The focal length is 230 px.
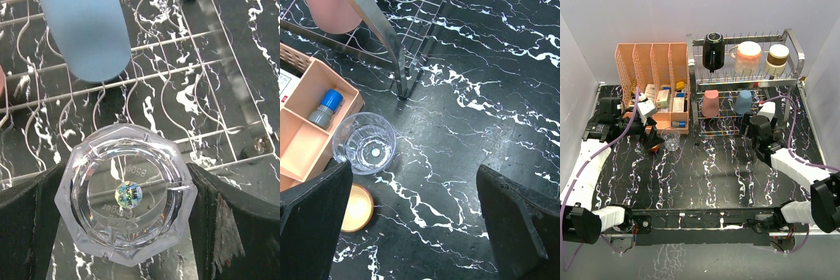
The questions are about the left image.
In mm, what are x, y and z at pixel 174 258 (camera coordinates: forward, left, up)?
(249, -37, -130)

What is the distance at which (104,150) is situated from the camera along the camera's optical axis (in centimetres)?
11.6

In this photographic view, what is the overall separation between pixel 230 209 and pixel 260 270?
19 millimetres

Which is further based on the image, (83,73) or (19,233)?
(83,73)

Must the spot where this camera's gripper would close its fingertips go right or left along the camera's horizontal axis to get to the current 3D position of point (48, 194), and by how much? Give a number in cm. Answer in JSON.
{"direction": "left", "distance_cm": 3.5}

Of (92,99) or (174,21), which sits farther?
(174,21)

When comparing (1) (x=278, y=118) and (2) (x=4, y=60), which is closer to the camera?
(1) (x=278, y=118)

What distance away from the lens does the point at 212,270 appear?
0.095m

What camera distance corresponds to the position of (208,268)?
0.099 m

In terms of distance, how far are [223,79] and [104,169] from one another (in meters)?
0.252

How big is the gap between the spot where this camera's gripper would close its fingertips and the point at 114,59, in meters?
0.156

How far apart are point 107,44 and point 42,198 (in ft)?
0.607

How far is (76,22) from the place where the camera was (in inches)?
8.03

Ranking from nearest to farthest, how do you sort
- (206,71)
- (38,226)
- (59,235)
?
(38,226) → (59,235) → (206,71)

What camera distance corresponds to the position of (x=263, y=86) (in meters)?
0.302

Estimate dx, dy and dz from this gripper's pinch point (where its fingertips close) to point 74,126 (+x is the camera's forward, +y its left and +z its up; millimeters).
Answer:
(150, 77, 35)

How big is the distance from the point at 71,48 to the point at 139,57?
0.379ft

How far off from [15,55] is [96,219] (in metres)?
0.322

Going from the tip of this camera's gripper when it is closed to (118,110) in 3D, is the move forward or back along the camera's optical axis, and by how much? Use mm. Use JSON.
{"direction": "forward", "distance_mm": 153}

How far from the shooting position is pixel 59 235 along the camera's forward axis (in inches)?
10.30

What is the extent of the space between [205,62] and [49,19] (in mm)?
204

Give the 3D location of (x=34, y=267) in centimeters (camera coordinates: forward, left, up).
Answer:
(9.3, 4.4, -5.3)

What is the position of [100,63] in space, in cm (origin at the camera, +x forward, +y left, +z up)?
(25.5, 4.4, 8.5)

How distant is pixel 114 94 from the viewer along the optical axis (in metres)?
0.310

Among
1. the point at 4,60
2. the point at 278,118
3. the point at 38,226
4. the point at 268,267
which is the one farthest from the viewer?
the point at 4,60

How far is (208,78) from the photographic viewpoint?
1.015ft

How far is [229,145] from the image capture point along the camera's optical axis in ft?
0.924
